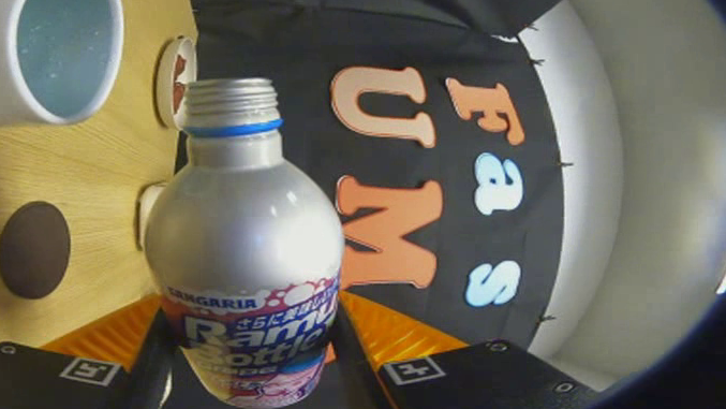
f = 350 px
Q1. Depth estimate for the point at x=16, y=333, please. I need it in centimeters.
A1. About 14.7 cm.

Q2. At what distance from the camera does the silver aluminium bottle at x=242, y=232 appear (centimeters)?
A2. About 8.9 cm.

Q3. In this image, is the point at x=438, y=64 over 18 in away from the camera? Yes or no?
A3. Yes.

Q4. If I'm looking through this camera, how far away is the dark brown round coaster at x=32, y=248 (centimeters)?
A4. About 17.5 cm.

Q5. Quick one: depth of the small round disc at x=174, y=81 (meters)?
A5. About 0.453 m.

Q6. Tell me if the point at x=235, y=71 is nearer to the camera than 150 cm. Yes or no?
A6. Yes.

